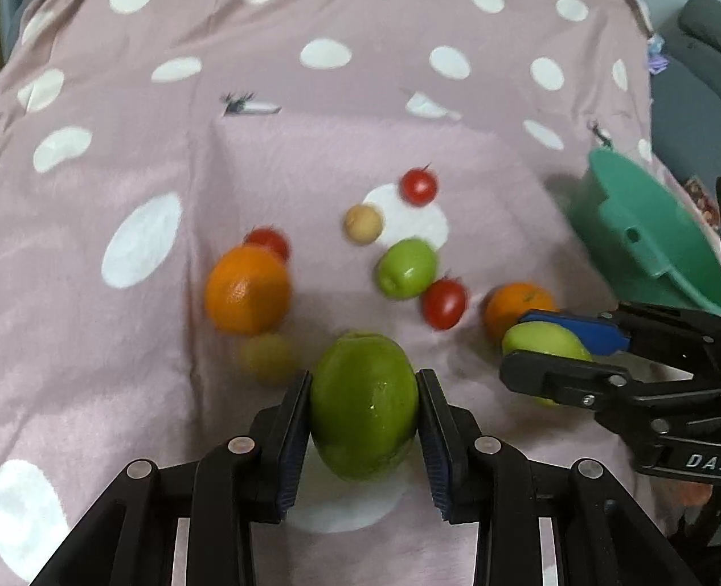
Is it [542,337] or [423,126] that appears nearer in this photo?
[542,337]

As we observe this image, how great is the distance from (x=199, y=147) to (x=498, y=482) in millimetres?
266

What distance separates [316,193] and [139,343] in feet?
0.539

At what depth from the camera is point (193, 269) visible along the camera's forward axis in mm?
169

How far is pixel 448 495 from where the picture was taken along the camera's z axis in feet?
0.227

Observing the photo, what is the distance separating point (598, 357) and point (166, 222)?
0.273 metres

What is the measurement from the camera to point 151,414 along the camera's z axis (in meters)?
0.128

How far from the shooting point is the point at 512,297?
0.196m

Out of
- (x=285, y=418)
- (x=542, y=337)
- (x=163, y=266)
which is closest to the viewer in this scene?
(x=285, y=418)

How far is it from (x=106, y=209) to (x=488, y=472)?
0.274 metres

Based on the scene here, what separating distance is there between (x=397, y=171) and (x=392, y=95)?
0.164 metres

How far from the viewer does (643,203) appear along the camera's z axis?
305 mm

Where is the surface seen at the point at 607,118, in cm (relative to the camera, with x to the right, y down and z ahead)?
(47.6, -33.6, 49.1)

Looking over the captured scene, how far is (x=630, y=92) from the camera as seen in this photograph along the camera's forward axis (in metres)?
0.477

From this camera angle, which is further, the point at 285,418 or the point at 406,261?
the point at 406,261

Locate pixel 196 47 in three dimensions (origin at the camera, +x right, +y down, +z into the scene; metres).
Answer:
(-0.231, -0.342, 0.363)

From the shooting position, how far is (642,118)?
0.510m

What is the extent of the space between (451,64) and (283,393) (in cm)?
53.5

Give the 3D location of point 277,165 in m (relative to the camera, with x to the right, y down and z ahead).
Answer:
(-0.064, -0.098, 0.253)

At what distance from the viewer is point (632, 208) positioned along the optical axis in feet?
1.031

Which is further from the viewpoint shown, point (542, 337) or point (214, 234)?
point (214, 234)

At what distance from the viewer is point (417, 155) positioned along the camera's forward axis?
29.1cm

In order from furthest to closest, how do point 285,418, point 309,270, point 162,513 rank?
point 309,270, point 285,418, point 162,513
